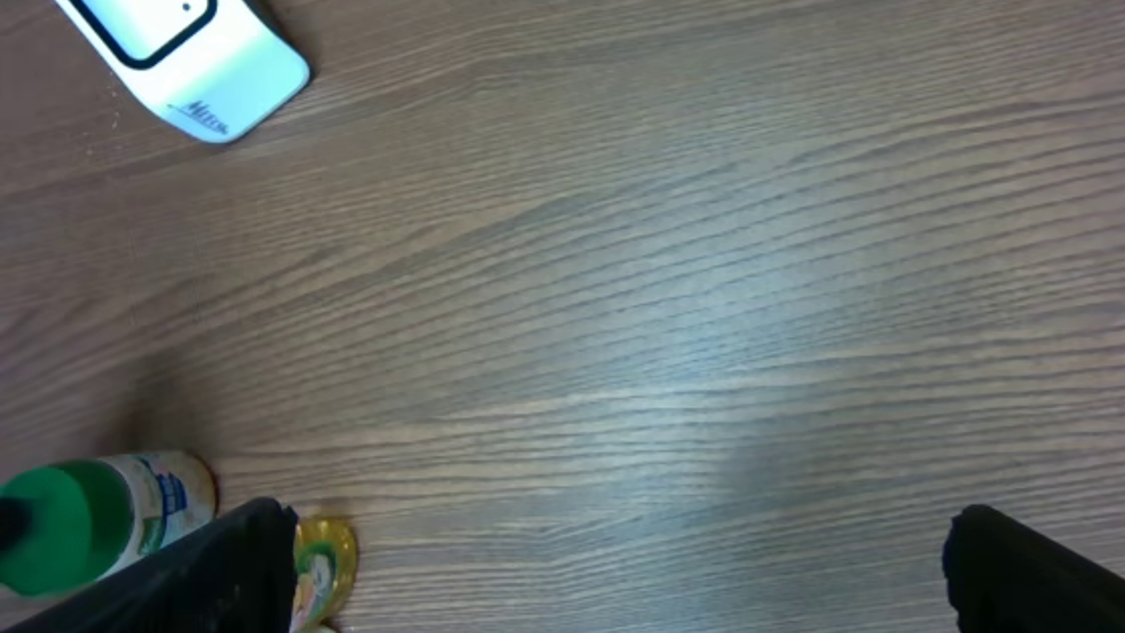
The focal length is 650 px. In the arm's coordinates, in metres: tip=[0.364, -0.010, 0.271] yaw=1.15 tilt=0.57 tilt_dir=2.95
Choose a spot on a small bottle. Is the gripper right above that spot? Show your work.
Small bottle: pixel (95, 513)
Where the gripper would land: (711, 419)
Gap right in the image ≈ -0.318 m
Gap up in the image ≈ -0.048 m
Image right, in the arm's axes = (cos(yaw), sin(yaw)) = (cos(1.15), sin(1.15)) = (0.408, 0.913)
Image up, in the arm's axes = (-sin(yaw), cos(yaw)) = (-0.913, 0.408)
Move = gap right * image right + gap up * image up = -0.318 * (0.408, 0.913) + (-0.048) * (-0.913, 0.408) = (-0.086, -0.310) m
Goal = tip + move = (0.364, -0.010) + (-0.086, -0.310) = (0.278, -0.320) m
Length of the move = sqrt((-0.086)^2 + (-0.310)^2) = 0.322 m
Lined up (within 0.02 m)? 0.322 >= 0.02, so no
